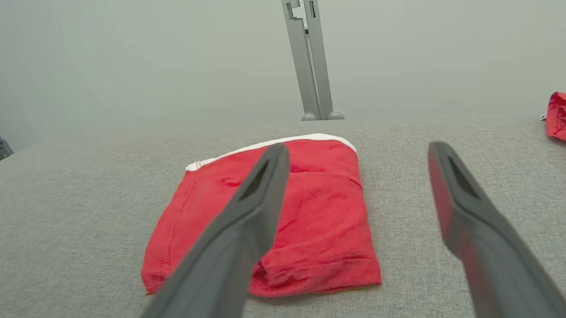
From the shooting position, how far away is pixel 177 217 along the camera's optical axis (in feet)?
1.02

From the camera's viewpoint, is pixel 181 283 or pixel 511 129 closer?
pixel 181 283

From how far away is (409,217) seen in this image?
291 millimetres

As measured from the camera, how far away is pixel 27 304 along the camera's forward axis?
1.059 feet

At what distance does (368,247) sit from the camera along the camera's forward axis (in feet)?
0.83

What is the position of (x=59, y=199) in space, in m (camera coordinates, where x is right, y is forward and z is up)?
(-0.257, 0.457, -0.045)

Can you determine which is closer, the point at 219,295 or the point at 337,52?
the point at 219,295

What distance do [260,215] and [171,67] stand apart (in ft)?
2.99

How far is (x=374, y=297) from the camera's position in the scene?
0.24 m

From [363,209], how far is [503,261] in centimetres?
21.6

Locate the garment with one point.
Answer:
[288,213]

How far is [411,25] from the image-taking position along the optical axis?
0.68 meters

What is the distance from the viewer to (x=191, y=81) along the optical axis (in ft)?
3.03

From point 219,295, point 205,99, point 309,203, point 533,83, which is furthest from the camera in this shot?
point 205,99

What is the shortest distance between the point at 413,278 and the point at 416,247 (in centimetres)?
2.9

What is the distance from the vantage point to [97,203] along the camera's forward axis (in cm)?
42.8

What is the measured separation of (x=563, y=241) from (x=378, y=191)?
155 millimetres

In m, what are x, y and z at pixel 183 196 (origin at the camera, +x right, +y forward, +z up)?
(-0.088, 0.340, -0.033)
